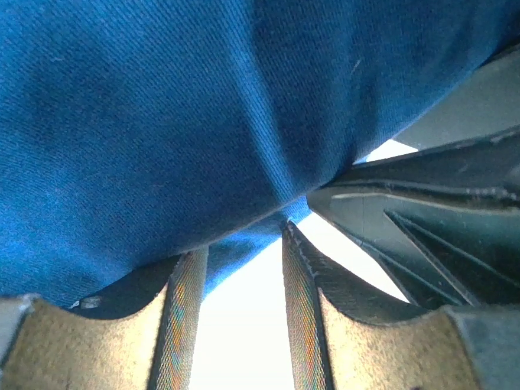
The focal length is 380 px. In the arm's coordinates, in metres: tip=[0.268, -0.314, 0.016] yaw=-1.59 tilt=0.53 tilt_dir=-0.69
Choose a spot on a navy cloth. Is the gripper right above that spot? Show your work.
Navy cloth: at (114, 107)
Where the gripper would land: (242, 229)
Offset right in the image ≈ -0.042 m
Offset up in the image ≈ 0.062 m
Image right, in the arm's axes = (cos(yaw), sin(yaw)) = (cos(-1.59), sin(-1.59)) = (-0.019, -1.000)
Image up, in the arm's axes = (-sin(yaw), cos(yaw)) = (1.000, -0.019)
Move = offset right × image right + offset up × image up = -0.042 × (-0.019, -1.000) + 0.062 × (1.000, -0.019) = (0.063, 0.041) m
Goal = tip + move = (0.268, -0.314) + (0.063, 0.041) = (0.331, -0.273) m
Length of the move = √(0.063² + 0.041²) = 0.075 m
Lined up (within 0.02 m)? 0.075 ≥ 0.02, so no
